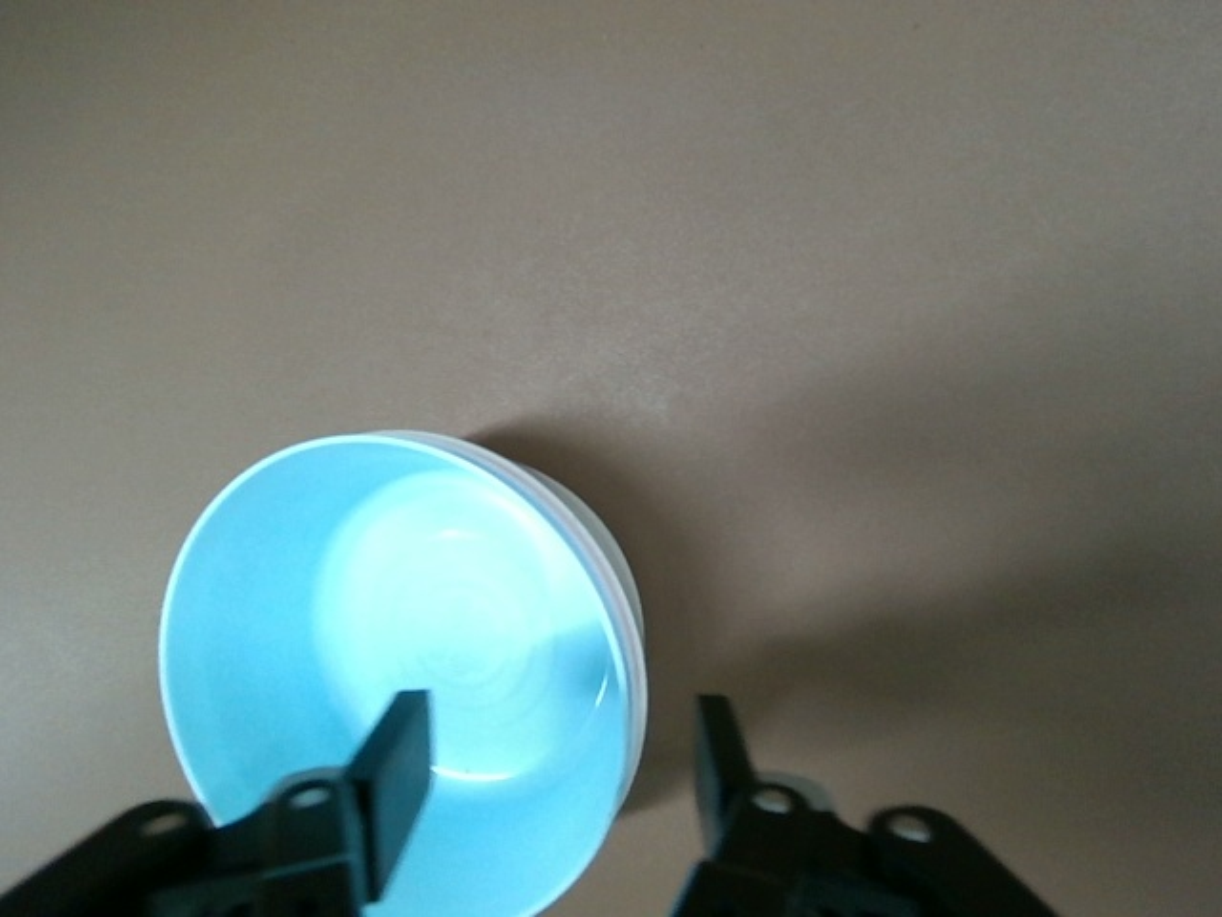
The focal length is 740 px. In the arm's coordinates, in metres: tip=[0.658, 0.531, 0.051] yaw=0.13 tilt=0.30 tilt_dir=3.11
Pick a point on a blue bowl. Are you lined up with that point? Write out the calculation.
Blue bowl: at (384, 652)
Where the gripper would land: (611, 678)
Gap right in the image ≈ -0.067 m
Gap up in the image ≈ 0.003 m
Image right, in the arm's axes = (cos(yaw), sin(yaw)) = (cos(0.13), sin(0.13)) = (0.992, 0.130)
Image up, in the arm's axes = (-sin(yaw), cos(yaw)) = (-0.130, 0.992)
Move = gap right * image right + gap up * image up = -0.067 * (0.992, 0.130) + 0.003 * (-0.130, 0.992) = (-0.067, -0.006) m
New position = tip + move = (0.658, 0.531) + (-0.067, -0.006) = (0.591, 0.525) m
Length of the move = sqrt((-0.067)^2 + (-0.006)^2) = 0.067 m
Lined up (within 0.02 m)? 0.067 >= 0.02, so no
